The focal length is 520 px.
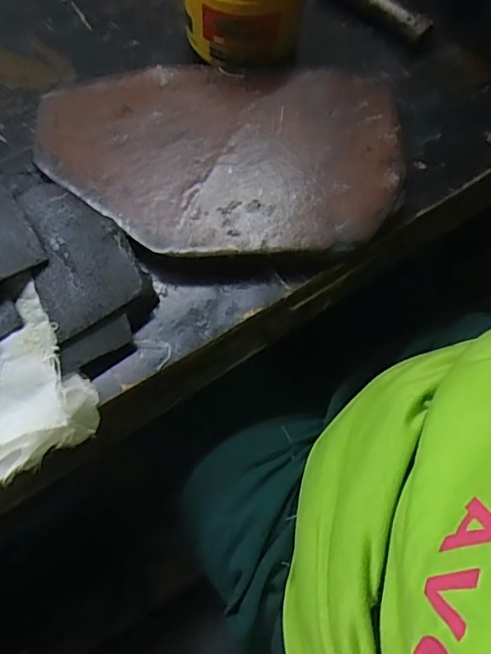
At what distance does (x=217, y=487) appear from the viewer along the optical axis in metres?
0.37

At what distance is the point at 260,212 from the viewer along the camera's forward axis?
364 millimetres

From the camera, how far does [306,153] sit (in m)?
0.38

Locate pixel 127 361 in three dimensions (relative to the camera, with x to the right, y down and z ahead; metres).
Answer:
(-0.076, 0.022, 0.337)

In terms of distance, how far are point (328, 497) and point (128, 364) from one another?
0.15 m

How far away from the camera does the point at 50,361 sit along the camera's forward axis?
0.31 metres

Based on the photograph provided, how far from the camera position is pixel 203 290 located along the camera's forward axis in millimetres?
364

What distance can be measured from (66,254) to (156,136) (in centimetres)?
12.0

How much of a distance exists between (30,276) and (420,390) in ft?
0.85

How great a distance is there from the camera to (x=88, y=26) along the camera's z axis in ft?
1.53

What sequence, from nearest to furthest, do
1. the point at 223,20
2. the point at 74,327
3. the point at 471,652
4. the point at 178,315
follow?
the point at 471,652, the point at 74,327, the point at 178,315, the point at 223,20

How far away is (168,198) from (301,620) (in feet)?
0.97

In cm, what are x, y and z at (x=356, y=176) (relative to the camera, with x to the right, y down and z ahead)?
(7.9, -10.8, 37.4)

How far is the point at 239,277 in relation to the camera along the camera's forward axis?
365 mm

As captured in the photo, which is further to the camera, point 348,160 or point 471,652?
point 348,160

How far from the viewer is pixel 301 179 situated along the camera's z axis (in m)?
0.38

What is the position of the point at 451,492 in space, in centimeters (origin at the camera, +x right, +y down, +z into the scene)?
(8.9, 7.1, 22.6)

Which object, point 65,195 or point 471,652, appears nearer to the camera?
point 471,652

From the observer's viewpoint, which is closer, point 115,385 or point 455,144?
point 115,385

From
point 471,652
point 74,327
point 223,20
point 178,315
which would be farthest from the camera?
point 223,20

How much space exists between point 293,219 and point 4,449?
0.756 feet

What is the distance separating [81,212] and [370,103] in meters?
0.23

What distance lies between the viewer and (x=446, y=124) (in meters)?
0.41
